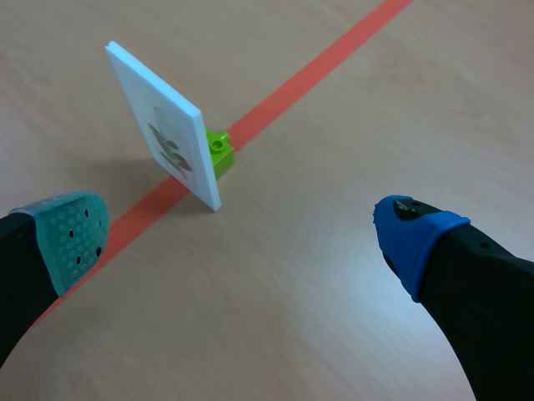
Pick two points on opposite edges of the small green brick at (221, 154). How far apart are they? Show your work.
Actual span: about 2.8 cm
Opposite edges: (217, 132), (225, 171)
Span in pixels = sqrt((225 - 217)^2 + (171 - 132)^2) = 40 px
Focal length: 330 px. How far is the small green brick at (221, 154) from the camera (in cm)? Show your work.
Depth = focal length * actual span / span in pixels = 330 * 2.8 / 40 = 23.1 cm
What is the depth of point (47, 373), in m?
0.191
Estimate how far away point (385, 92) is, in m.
0.282
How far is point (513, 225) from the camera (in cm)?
23.2
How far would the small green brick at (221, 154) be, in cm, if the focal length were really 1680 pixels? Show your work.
Depth = focal length * actual span / span in pixels = 1680 * 2.8 / 40 = 117.6 cm
